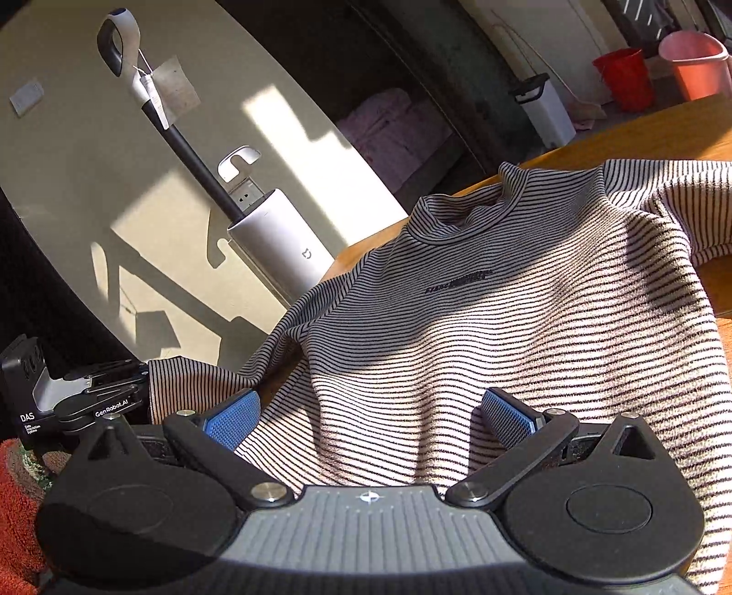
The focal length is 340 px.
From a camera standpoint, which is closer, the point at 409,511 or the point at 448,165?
the point at 409,511

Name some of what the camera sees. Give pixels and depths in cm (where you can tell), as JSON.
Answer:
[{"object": "white cylindrical vacuum stand", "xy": [279, 250], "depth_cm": 47.3}, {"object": "striped long-sleeve sweater", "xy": [481, 321]}]

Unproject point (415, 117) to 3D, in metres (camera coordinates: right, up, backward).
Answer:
(0.277, 1.192, -1.833)

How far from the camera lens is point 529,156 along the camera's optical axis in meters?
1.518

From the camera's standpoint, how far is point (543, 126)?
139.3 centimetres

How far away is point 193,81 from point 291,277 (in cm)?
59.3

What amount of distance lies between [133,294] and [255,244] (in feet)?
1.030

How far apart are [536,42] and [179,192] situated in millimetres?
1998

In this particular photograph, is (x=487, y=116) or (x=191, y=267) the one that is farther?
(x=487, y=116)

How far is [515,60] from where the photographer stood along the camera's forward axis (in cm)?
149.6

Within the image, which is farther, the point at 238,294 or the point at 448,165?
the point at 448,165

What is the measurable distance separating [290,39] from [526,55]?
1326 mm

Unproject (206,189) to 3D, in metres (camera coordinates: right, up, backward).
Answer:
(-0.265, 0.201, -0.487)

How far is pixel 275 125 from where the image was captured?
2.357ft

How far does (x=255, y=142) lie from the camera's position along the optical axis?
0.693 m

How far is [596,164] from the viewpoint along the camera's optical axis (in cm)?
23.0

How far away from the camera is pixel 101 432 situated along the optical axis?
6.4 cm

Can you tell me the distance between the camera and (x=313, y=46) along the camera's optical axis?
1.423 m
